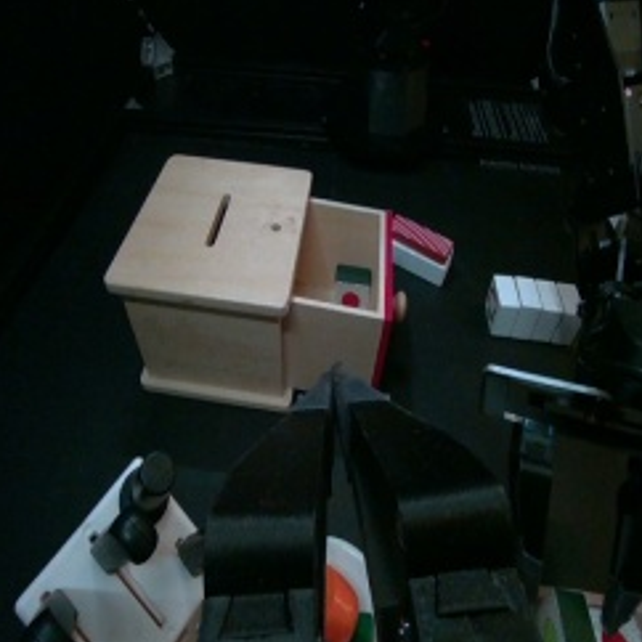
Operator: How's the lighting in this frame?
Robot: It's dim, with much of the background nearly black.
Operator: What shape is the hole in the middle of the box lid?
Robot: A long, narrow slot
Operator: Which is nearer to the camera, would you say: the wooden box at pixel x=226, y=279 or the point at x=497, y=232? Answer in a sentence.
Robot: That would be the wooden box at pixel x=226, y=279.
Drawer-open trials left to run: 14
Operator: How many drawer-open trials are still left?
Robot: 14 trials
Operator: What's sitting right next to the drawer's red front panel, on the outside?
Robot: A white block with a red-and-white striped top is next to it.
